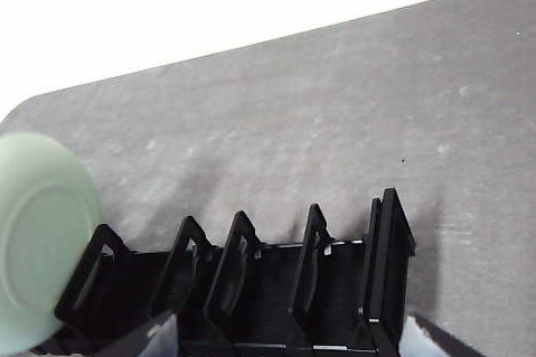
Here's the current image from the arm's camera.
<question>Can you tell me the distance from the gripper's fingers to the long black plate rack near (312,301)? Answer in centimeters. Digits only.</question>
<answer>29</answer>
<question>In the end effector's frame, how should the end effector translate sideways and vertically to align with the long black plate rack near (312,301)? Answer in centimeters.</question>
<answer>right by 2, then down by 14</answer>
